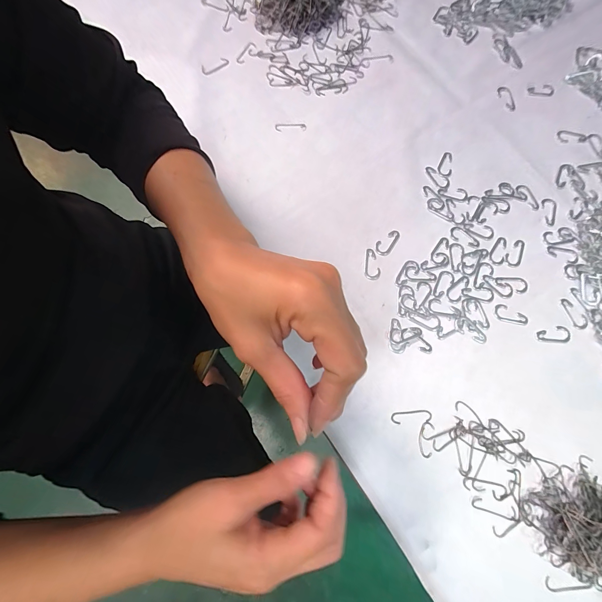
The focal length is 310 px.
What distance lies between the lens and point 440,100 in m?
0.41

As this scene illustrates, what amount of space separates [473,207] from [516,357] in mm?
181

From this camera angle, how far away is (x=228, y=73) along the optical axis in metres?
0.42

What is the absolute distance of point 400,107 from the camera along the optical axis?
1.340ft

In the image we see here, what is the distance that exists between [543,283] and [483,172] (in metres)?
0.15

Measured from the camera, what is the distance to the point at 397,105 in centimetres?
41.0

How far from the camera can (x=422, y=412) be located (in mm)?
312

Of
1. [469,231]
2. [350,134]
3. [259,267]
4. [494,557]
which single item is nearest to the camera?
[259,267]

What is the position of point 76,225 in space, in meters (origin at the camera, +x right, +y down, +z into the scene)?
(-0.223, -0.075, 0.303)

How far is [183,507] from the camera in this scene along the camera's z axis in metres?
0.18

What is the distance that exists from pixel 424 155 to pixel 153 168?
0.33m

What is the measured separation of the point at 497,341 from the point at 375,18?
1.585 ft

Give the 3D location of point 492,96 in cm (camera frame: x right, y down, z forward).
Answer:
(25.6, -27.3, 40.8)

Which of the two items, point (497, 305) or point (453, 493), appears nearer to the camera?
point (453, 493)

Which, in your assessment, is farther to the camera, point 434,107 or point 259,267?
point 434,107

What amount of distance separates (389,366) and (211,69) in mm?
456

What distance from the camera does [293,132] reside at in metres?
0.40

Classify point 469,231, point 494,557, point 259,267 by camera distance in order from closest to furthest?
1. point 259,267
2. point 494,557
3. point 469,231

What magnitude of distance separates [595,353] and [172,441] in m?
0.48

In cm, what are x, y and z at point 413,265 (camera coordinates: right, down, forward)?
(13.0, -4.1, 35.1)

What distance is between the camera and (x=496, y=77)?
1.362 feet

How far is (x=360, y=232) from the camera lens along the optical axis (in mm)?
367

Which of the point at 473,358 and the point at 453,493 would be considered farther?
the point at 473,358
